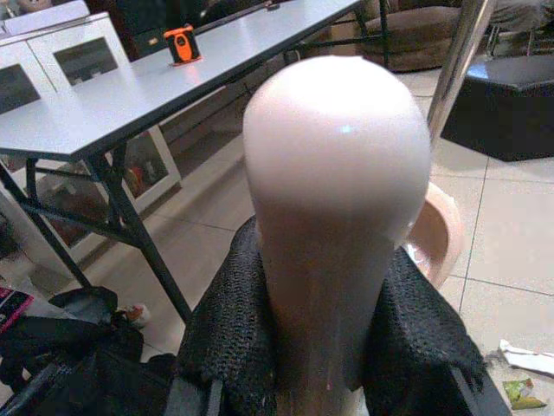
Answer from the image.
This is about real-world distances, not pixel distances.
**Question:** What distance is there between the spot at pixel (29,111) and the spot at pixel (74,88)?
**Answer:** About 178 millimetres

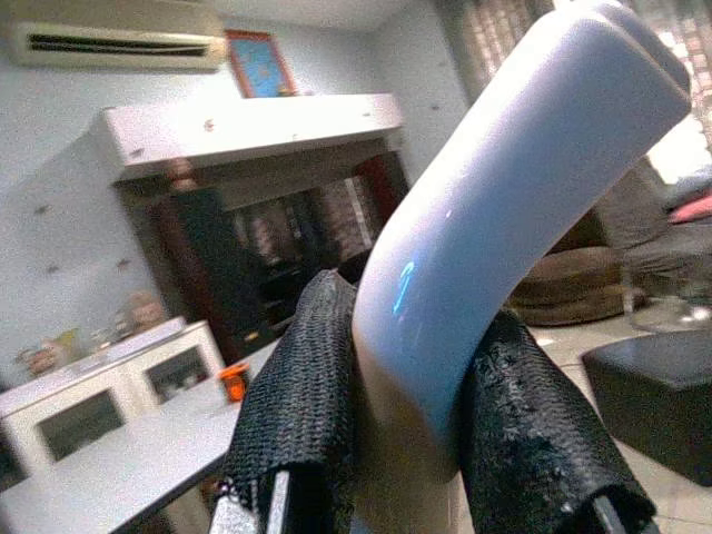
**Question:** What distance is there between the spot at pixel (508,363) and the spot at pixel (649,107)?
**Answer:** About 41 millimetres

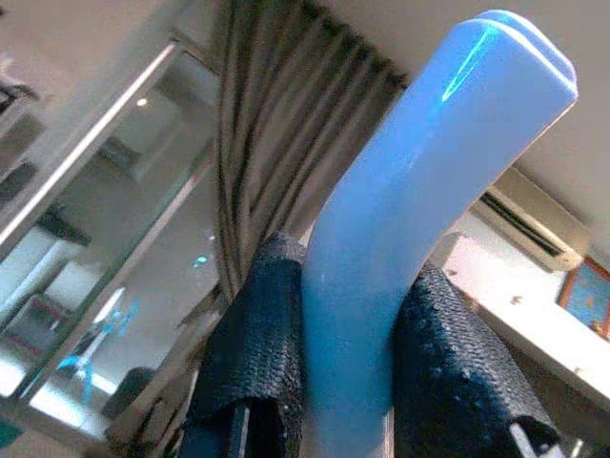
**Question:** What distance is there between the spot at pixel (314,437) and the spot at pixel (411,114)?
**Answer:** About 64 millimetres

